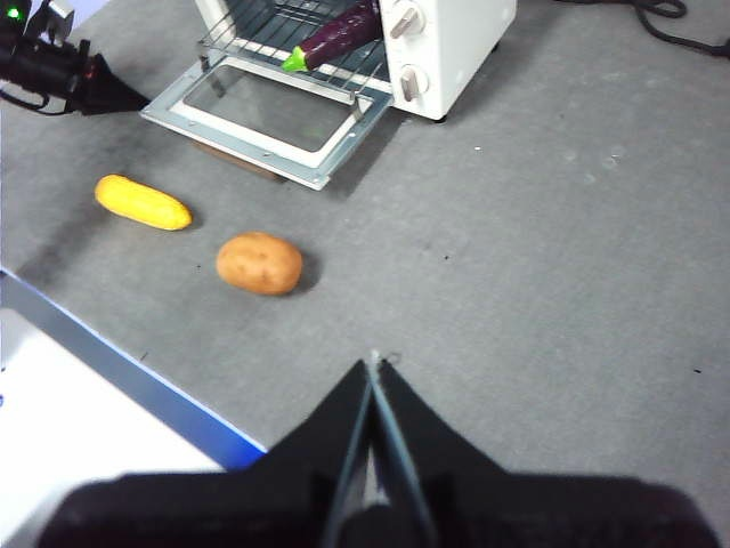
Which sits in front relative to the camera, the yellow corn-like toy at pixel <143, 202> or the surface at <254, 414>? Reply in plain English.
The surface at <254, 414> is closer.

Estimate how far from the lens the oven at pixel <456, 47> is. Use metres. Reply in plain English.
Roughly 0.56 meters from the viewpoint.

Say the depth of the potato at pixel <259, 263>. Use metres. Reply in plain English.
Estimated at 0.51 meters.

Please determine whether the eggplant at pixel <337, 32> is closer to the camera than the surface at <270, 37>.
Yes

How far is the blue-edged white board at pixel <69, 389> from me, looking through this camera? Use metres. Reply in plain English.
I'd estimate 0.53 meters.

